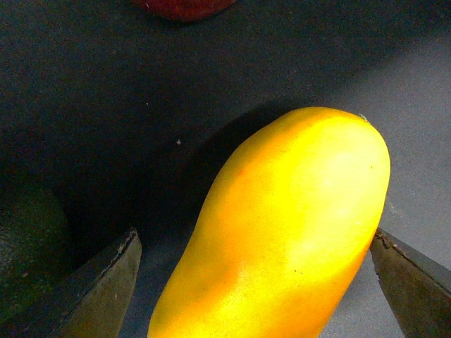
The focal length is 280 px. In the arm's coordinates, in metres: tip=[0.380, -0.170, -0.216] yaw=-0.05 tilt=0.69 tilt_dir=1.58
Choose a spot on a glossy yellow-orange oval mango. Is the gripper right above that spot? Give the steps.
Glossy yellow-orange oval mango: pixel (282, 225)
Spot straight below the gripper: (247, 235)
Error right in the image ≈ 0.010 m
Error up in the image ≈ 0.003 m
Image right, in the arm's axes = (cos(yaw), sin(yaw)) = (cos(-0.05), sin(-0.05)) = (0.999, -0.050)
Image up, in the arm's axes = (-sin(yaw), cos(yaw)) = (0.050, 0.999)
Move = error right × image right + error up × image up = 0.010 × (0.999, -0.050) + 0.003 × (0.050, 0.999) = (0.010, 0.002) m
Goal = tip + move = (0.380, -0.170) + (0.010, 0.002) = (0.390, -0.168) m
Distance to move = √(0.010² + 0.002²) = 0.010 m
Lined up (within 0.02 m)? 0.010 < 0.02, so yes
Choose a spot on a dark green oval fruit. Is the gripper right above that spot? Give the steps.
Dark green oval fruit: pixel (28, 240)
Spot straight below the gripper: (247, 235)
Error right in the image ≈ -0.077 m
Error up in the image ≈ -0.004 m
Image right, in the arm's axes = (cos(yaw), sin(yaw)) = (cos(-0.05), sin(-0.05)) = (0.999, -0.050)
Image up, in the arm's axes = (-sin(yaw), cos(yaw)) = (0.050, 0.999)
Move = error right × image right + error up × image up = -0.077 × (0.999, -0.050) + (-0.004) × (0.050, 0.999) = (-0.077, 0.000) m
Goal = tip + move = (0.380, -0.170) + (-0.077, 0.000) = (0.303, -0.170) m
Distance to move = √((-0.077)² + 0.000²) = 0.077 m
Lined up (within 0.02 m)? 0.077 ≥ 0.02, so no
